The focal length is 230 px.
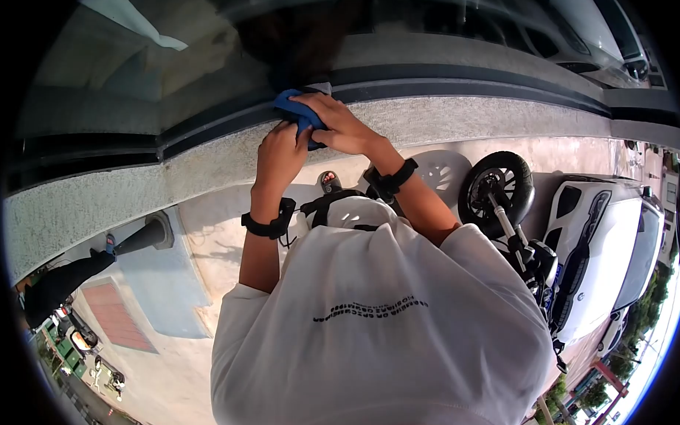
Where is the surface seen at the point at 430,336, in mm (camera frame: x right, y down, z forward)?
(87, 121, 183)

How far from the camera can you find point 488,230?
1.009m

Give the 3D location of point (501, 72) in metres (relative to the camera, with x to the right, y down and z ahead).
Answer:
(0.414, -0.365, 0.389)

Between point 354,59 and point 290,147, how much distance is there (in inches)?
10.43

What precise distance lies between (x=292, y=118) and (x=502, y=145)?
5.205 feet

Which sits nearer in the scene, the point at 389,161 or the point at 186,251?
the point at 389,161

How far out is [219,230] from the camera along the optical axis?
4.773ft

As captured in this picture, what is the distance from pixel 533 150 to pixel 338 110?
1.905m

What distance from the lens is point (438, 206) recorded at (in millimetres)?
363

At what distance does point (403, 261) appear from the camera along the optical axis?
0.305 m

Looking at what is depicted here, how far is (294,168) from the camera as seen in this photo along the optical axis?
1.163 feet

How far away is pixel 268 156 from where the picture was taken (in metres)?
0.339

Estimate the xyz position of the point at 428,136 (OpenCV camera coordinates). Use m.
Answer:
(0.201, -0.174, 0.468)

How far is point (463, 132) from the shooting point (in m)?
0.465

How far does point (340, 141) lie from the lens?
0.346 metres

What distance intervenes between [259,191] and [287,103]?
160 mm

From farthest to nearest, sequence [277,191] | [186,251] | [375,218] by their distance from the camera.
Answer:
[186,251], [375,218], [277,191]

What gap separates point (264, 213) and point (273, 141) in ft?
0.370

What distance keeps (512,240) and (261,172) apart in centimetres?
102.0

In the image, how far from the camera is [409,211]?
38.7 cm

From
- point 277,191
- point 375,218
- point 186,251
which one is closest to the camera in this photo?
point 277,191

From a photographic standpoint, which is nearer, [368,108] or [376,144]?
[376,144]
